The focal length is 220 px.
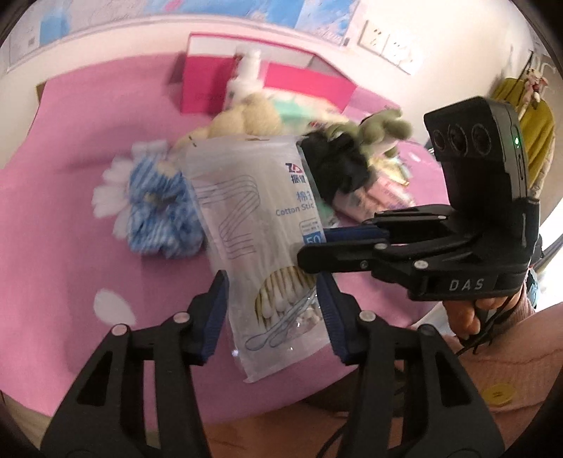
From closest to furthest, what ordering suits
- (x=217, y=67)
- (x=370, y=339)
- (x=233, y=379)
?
(x=370, y=339) < (x=233, y=379) < (x=217, y=67)

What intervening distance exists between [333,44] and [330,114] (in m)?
0.334

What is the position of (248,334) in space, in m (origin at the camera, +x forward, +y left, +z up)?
(0.105, 0.013, -0.061)

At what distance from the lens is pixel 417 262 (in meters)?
0.081

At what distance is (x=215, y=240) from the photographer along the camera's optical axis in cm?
11.1

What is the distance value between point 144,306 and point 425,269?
16.1 centimetres

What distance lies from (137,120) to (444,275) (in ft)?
1.151

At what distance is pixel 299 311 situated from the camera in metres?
0.118

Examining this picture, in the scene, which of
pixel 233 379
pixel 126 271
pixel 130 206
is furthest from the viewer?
pixel 130 206

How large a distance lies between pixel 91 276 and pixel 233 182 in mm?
129

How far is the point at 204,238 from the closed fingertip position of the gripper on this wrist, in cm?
6.2

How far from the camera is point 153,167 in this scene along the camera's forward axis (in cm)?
14.7

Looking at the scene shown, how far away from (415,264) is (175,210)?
15.3 cm

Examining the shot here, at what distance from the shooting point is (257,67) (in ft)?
0.674

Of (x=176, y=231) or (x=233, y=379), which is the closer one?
(x=233, y=379)

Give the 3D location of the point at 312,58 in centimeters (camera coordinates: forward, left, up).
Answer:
(38.4, -8.9, 37.0)

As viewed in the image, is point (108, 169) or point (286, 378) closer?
point (286, 378)

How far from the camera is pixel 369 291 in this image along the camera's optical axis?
6.71 inches

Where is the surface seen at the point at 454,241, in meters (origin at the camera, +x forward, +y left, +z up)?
(0.084, -0.095, -0.010)

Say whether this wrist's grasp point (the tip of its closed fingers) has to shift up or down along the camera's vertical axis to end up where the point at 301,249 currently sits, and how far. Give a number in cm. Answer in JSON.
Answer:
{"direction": "up", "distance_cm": 1.9}

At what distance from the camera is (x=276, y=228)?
0.395 feet

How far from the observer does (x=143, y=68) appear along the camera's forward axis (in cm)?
29.8

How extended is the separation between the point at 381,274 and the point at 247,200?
8.1cm

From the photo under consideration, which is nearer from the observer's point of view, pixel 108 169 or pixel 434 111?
pixel 434 111

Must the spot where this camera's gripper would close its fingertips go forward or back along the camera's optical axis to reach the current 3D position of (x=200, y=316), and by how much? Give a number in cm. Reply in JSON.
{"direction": "back", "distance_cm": 5.5}

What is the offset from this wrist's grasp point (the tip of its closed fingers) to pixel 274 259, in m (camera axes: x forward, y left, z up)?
(-0.014, -0.001, 0.015)

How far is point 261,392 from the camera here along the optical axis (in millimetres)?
104
